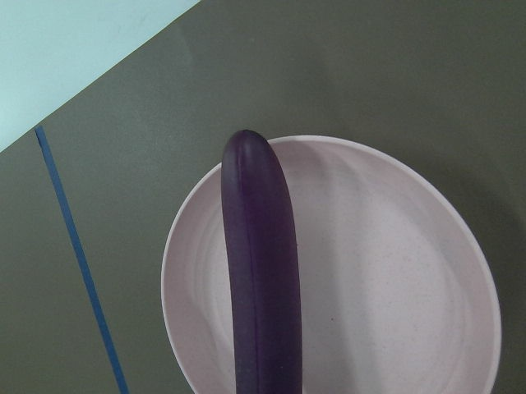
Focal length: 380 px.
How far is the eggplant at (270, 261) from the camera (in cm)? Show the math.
True size ≈ 3.8 cm
Opposite edges: (229, 265), (297, 260)
Size in pixels = √((297 − 229)² + (265 − 260)²) = 68 px
Distance = focal length × true size / size in pixels = 380 × 3.8 / 68 = 21.2 cm
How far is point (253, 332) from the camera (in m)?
0.205
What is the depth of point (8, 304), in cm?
38.9
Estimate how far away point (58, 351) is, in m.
0.361
